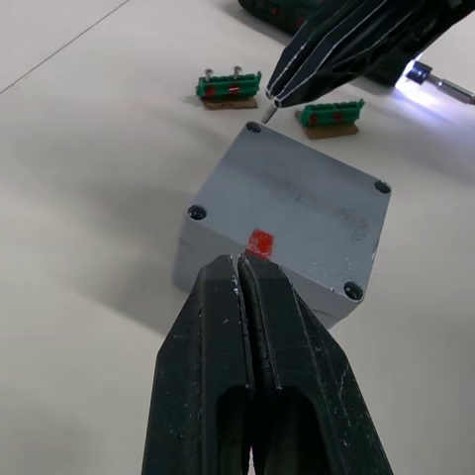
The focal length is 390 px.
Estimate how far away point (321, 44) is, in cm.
15.0
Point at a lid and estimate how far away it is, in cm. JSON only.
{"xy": [296, 212], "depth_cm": 16.6}
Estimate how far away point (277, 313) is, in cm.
6.8
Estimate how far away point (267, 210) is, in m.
0.164
